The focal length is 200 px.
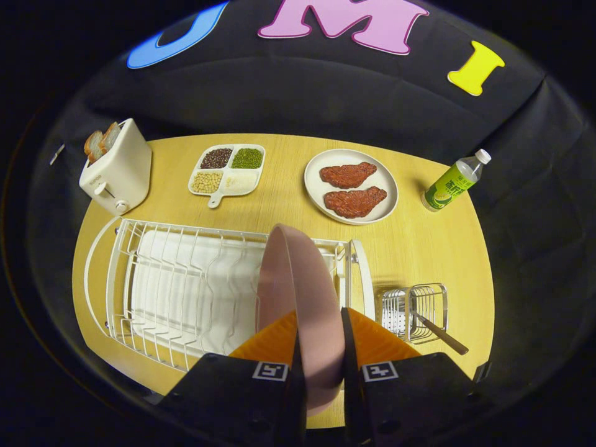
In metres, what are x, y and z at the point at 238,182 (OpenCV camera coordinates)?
(-0.119, -0.092, 0.386)

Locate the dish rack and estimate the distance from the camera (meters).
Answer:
[175, 286], 0.283 meters

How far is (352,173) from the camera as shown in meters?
0.409

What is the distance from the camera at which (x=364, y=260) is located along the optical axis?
8.80 inches

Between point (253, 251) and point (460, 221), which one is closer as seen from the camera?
point (253, 251)

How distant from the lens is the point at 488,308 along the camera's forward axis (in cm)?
28.4

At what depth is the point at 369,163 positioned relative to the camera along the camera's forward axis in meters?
0.426

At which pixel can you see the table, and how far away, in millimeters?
[423,249], 353 millimeters

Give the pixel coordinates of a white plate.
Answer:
[351,187]

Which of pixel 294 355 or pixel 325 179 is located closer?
pixel 294 355

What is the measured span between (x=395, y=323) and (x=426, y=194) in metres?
0.328

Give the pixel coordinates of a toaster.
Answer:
[116, 168]

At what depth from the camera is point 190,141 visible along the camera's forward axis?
456mm

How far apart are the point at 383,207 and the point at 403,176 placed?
153 mm

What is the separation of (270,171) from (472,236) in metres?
0.529

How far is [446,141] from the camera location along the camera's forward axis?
52.5 cm

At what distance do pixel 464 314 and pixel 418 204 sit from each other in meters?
0.313

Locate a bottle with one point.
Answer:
(454, 183)

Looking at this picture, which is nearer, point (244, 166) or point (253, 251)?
point (253, 251)

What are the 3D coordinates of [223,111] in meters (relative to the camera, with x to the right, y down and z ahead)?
(-0.218, -0.353, 0.456)

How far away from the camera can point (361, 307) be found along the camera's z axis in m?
0.295

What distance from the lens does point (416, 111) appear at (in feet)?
1.409

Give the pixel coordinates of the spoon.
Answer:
(442, 335)
